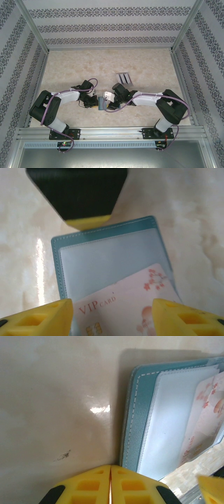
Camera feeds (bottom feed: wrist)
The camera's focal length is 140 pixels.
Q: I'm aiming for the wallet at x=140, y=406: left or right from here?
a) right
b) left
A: a)
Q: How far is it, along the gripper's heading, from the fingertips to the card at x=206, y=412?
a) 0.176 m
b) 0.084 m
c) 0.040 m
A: c)
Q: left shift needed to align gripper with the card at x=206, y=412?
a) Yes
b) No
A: b)
